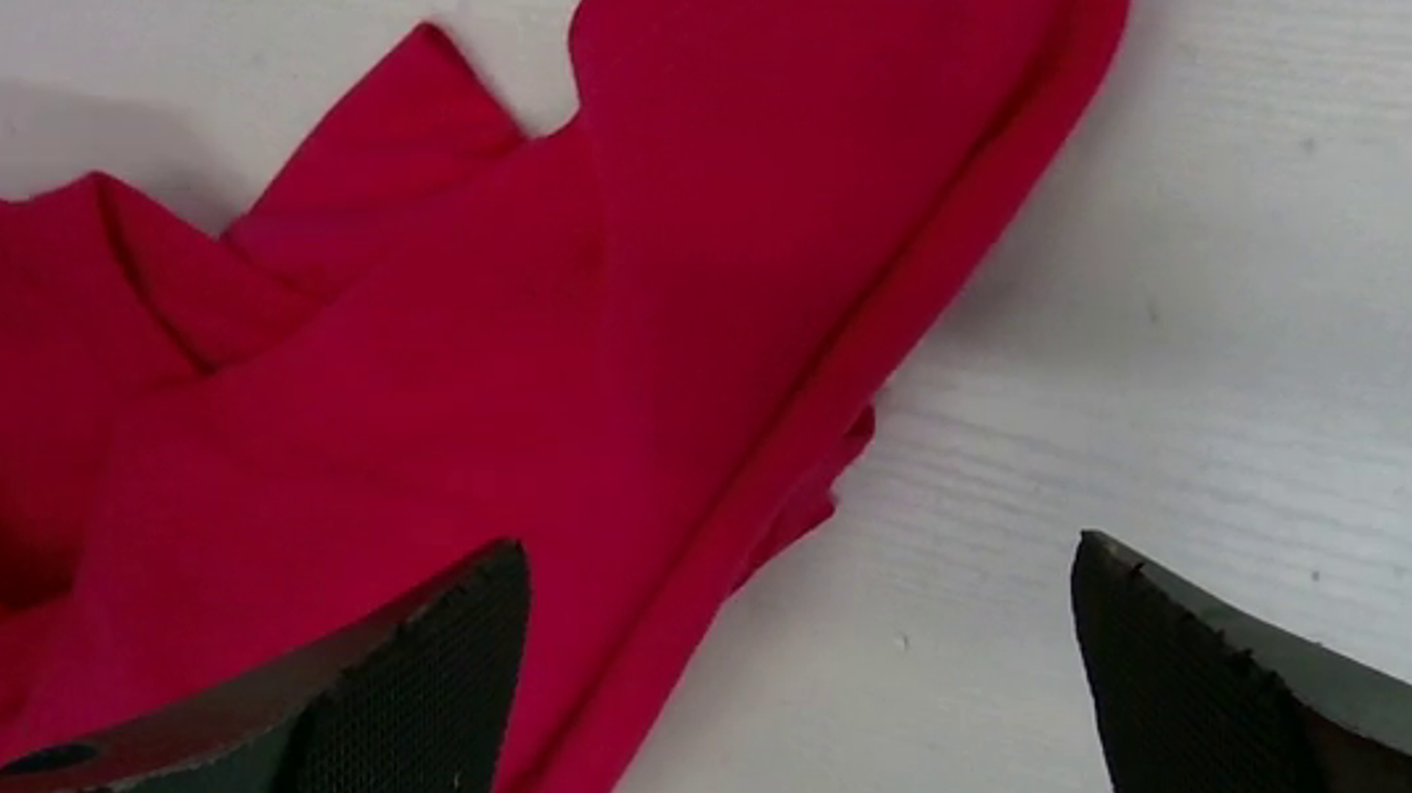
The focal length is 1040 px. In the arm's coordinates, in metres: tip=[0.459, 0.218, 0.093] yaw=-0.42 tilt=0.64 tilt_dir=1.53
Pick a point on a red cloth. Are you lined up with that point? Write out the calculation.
Red cloth: at (606, 339)
Spot straight below the gripper: (905, 390)
Error right in the image ≈ -0.059 m
Error up in the image ≈ 0.012 m
Image right, in the arm's axes = (cos(yaw), sin(yaw)) = (cos(-0.42), sin(-0.42)) = (0.913, -0.408)
Image up, in the arm's axes = (-sin(yaw), cos(yaw)) = (0.408, 0.913)
Move = error right × image right + error up × image up = -0.059 × (0.913, -0.408) + 0.012 × (0.408, 0.913) = (-0.049, 0.035) m
Goal = tip + move = (0.459, 0.218) + (-0.049, 0.035) = (0.410, 0.253) m
Distance to move = √((-0.049)² + 0.035²) = 0.060 m
Lined up (within 0.02 m)? 0.060 ≥ 0.02, so no
